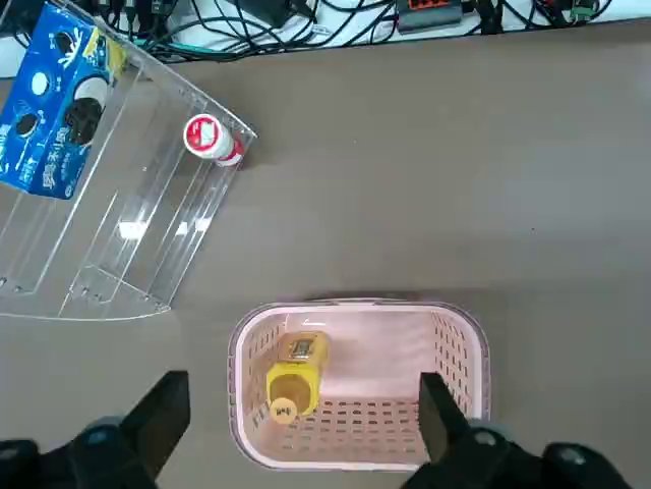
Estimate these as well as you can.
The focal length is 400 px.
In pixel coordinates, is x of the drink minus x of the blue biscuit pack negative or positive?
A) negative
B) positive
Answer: B
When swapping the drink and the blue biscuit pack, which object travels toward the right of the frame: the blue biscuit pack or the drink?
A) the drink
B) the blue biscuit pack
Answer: B
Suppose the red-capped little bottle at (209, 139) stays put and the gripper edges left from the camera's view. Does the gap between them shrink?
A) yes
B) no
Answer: A
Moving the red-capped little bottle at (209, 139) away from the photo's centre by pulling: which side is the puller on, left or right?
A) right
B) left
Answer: B
